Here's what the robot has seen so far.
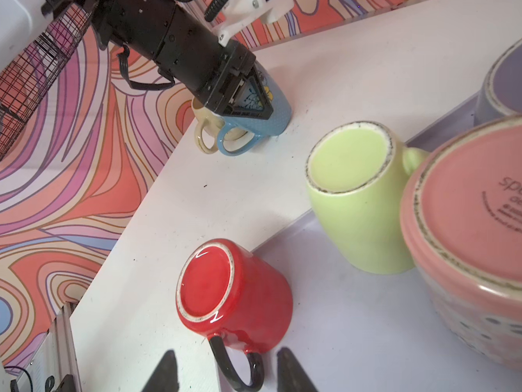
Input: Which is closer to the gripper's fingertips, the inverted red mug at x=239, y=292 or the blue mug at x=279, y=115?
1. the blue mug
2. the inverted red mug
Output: 2
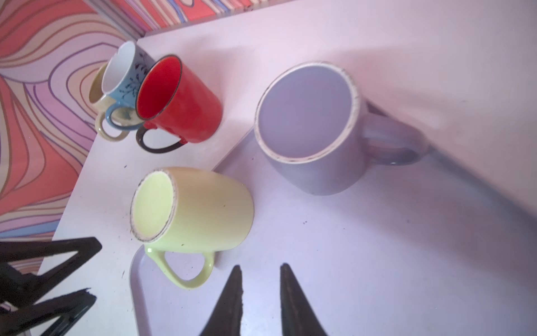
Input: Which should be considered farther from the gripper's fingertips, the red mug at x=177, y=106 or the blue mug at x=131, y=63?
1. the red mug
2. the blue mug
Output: 2
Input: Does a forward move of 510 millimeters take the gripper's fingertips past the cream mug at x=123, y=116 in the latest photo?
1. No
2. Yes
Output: 2
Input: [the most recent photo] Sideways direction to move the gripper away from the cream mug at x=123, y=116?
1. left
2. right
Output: 2
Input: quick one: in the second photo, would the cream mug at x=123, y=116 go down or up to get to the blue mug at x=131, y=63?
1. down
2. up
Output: 2
